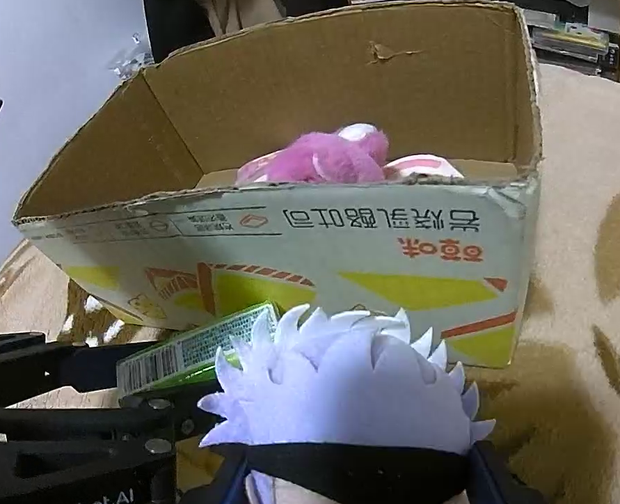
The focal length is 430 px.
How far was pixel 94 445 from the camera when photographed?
3.52 inches

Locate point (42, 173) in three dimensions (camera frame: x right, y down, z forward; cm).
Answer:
(-15.5, -5.3, 21.3)

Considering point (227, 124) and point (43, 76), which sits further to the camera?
point (43, 76)

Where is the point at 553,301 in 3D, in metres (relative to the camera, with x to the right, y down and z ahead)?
(0.117, 0.020, 0.183)

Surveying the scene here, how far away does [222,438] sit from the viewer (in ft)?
0.335

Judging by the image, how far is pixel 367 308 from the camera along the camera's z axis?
163 millimetres

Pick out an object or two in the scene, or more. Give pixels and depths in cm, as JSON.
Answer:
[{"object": "box", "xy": [365, 232], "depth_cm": 12.6}, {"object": "black blindfold", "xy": [354, 471], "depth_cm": 8.7}]

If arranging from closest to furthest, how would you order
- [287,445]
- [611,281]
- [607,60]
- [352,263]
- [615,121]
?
[287,445]
[352,263]
[611,281]
[615,121]
[607,60]

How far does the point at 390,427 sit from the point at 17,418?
10.2 centimetres

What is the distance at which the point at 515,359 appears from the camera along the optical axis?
0.560ft

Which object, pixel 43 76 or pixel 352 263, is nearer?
pixel 352 263

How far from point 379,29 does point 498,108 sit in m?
0.079

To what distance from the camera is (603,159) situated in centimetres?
23.9

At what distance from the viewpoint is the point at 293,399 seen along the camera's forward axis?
0.099 m

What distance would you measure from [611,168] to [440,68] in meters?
0.134

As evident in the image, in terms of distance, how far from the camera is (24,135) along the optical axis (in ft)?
3.272

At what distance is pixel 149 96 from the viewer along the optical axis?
28.1cm

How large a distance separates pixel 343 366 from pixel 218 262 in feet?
0.268
